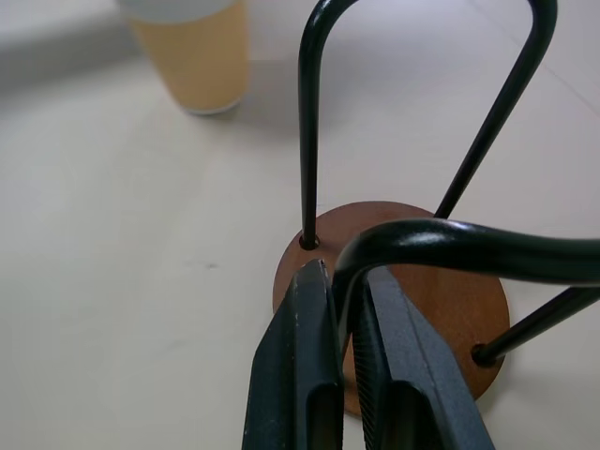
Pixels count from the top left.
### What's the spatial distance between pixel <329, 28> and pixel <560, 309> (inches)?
about 3.7 in

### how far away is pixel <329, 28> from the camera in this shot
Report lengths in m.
about 0.091 m

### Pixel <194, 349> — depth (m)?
about 0.170 m

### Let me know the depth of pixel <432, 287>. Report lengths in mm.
about 168 mm

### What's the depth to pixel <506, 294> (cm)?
about 17.9 cm

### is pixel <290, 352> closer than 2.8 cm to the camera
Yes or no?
no

